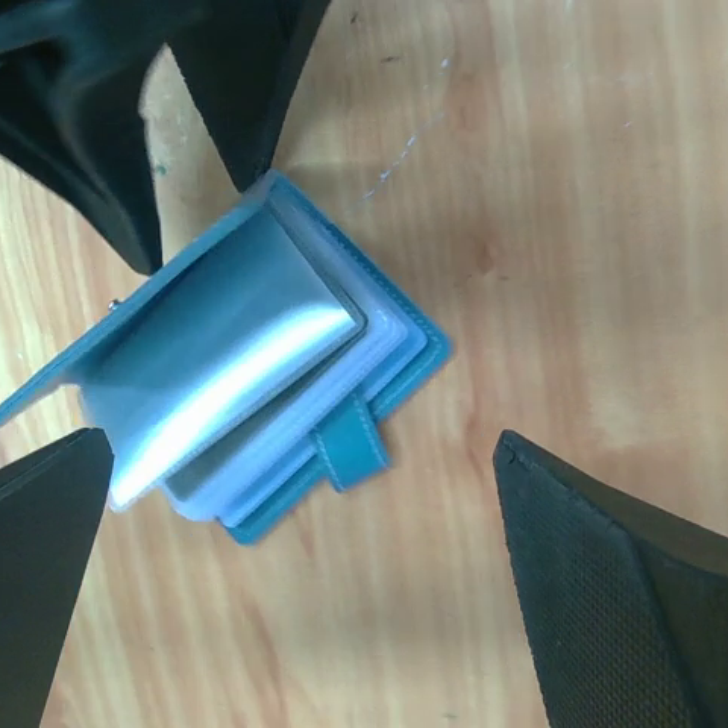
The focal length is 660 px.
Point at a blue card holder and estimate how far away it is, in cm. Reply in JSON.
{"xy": [266, 348], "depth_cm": 19.2}
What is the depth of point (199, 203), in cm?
22.9
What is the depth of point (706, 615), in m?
0.067
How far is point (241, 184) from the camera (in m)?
0.217
